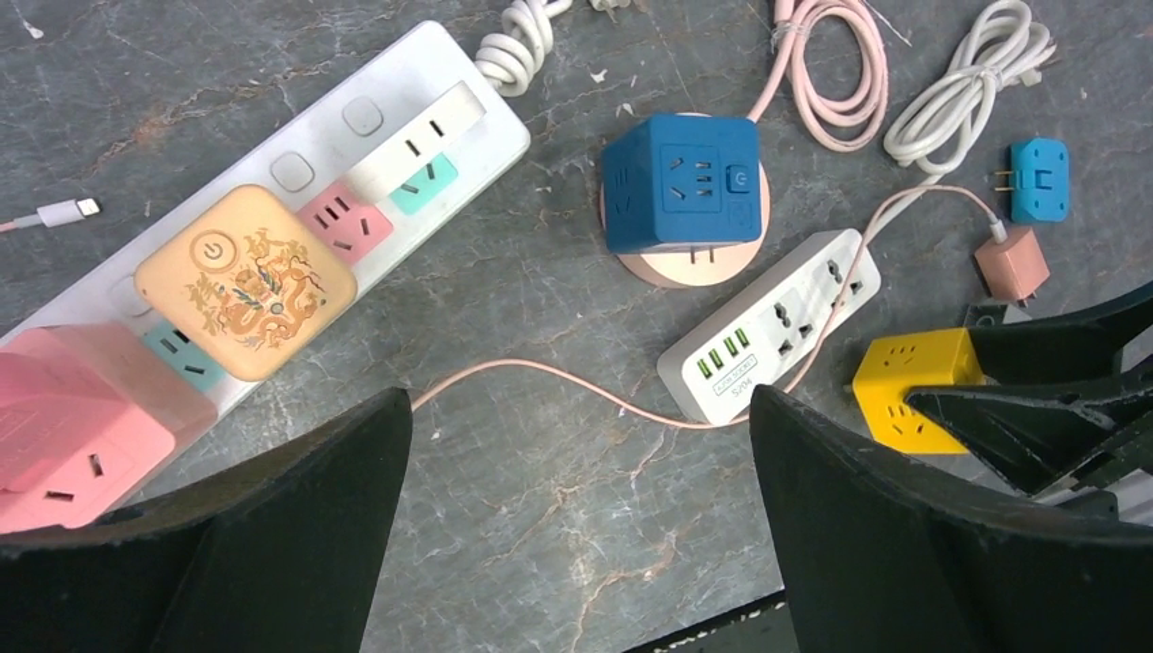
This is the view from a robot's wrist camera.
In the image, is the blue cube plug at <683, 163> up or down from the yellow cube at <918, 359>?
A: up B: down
A
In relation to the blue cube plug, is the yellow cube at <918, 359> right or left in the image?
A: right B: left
A
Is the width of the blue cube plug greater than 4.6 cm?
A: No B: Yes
B
